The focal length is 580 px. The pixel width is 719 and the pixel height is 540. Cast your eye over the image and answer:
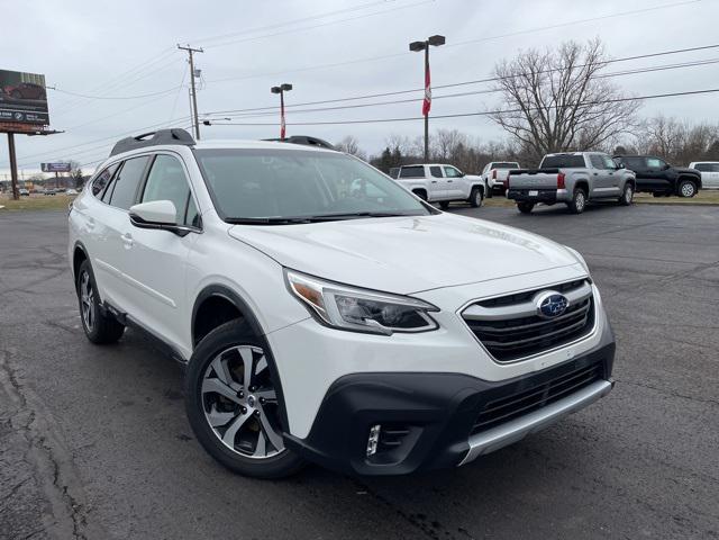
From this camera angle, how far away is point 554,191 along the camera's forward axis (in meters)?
18.3

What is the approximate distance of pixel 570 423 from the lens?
12.0 ft

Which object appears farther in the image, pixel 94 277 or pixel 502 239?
pixel 94 277

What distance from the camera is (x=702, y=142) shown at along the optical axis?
6906cm

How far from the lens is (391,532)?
2.59 metres

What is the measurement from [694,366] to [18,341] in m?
6.10

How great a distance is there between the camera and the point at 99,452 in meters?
3.36

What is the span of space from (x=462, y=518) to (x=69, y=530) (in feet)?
5.88

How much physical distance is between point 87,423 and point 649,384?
12.9ft

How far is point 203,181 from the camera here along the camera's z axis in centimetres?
356

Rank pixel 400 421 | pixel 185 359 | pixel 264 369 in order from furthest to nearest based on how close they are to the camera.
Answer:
pixel 185 359 → pixel 264 369 → pixel 400 421

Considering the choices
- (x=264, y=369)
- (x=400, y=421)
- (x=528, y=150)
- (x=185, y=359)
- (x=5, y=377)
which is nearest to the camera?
(x=400, y=421)

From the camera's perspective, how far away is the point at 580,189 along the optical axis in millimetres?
18938

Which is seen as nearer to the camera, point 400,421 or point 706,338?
point 400,421

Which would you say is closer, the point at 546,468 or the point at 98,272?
the point at 546,468

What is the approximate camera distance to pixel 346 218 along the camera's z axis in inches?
140

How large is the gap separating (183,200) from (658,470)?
3.17 meters

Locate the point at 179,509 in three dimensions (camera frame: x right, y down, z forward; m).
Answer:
(-0.87, 1.15, 2.79)

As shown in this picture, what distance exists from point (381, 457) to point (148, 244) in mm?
2273

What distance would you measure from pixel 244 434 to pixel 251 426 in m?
0.06

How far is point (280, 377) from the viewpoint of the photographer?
102 inches

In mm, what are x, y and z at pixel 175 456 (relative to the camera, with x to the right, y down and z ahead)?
(-1047, 1060, 3309)

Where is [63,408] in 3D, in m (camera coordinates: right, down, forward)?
(-2.04, 0.96, 4.00)
